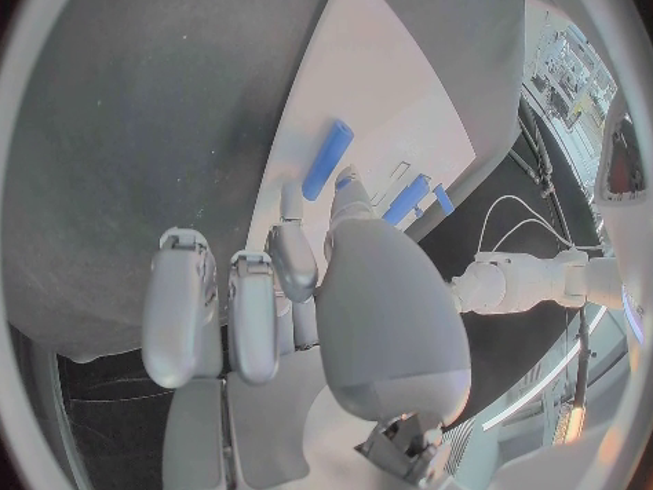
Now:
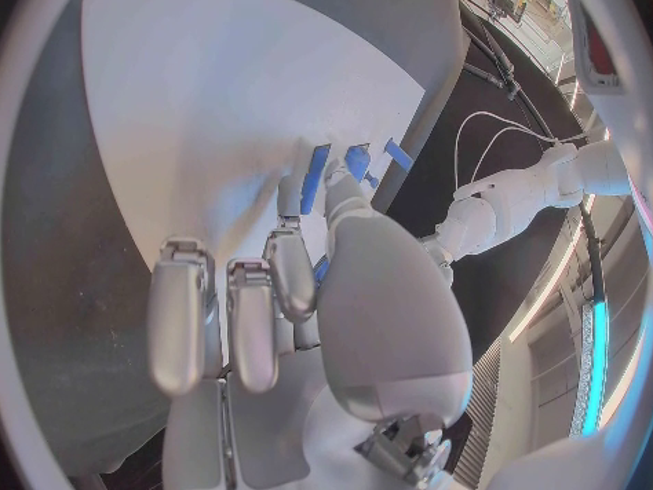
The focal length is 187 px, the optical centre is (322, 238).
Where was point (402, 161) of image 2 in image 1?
[445, 205]
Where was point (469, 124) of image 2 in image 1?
[501, 204]
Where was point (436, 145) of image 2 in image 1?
[468, 210]
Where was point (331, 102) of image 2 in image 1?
[423, 132]
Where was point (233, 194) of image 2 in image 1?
[351, 155]
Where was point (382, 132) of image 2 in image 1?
[438, 174]
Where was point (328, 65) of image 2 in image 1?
[432, 108]
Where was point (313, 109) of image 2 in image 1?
[413, 131]
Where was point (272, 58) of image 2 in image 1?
[411, 86]
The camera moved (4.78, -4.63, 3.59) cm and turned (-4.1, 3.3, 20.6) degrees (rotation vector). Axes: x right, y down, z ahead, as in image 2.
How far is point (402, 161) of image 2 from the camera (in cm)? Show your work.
In image 1: (445, 205)
Lens distortion: too large to triangulate
Estimated depth ≈ 23.5 cm
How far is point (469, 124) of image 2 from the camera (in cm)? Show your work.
In image 1: (501, 204)
Lens distortion: too large to triangulate
Estimated depth ≈ 53.2 cm
